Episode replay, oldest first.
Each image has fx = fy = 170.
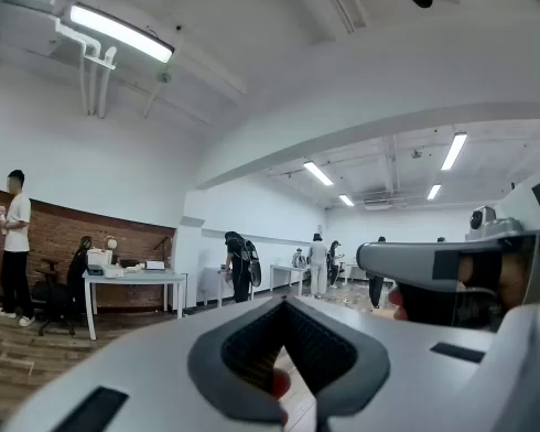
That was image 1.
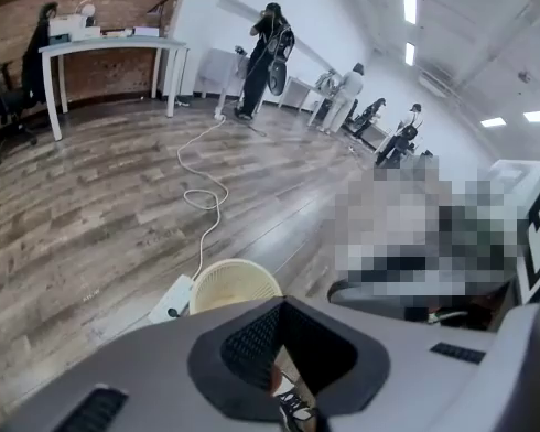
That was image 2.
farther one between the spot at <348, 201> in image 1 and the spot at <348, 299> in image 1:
the spot at <348, 201> in image 1
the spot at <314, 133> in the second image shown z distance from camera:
3.0 m
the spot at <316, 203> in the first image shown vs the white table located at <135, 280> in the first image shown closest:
the white table located at <135, 280> in the first image shown
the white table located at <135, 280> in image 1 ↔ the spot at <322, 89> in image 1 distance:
2.8 m
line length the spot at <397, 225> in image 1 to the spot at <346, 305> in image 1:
3.7 m
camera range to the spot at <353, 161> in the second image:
2.8 m
